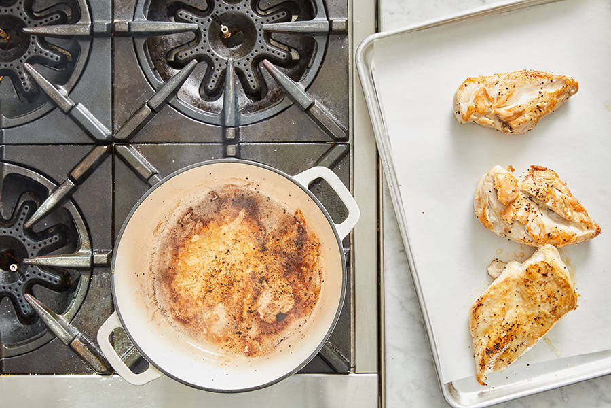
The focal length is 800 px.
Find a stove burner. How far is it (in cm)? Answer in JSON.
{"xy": [231, 45], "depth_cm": 105.2}
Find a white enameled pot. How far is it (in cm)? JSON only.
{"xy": [159, 326], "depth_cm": 103.0}
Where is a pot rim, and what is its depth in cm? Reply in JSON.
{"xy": [318, 205], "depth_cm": 95.9}
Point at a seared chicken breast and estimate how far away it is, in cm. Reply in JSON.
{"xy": [520, 310], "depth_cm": 101.0}
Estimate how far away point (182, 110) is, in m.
1.022
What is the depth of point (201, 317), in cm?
103.3
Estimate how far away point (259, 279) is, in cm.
102.4
